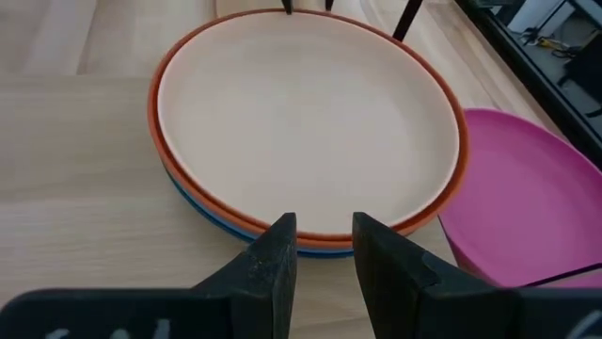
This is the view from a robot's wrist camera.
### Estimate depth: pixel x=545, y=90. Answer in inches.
14.8 in

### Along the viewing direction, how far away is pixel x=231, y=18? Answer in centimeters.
21.5 cm

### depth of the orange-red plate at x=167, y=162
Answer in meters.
0.154 m

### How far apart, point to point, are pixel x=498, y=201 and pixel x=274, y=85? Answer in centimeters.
23.0 cm

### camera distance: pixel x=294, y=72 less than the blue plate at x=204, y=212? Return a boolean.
false

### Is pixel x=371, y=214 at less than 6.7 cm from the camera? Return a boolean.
false

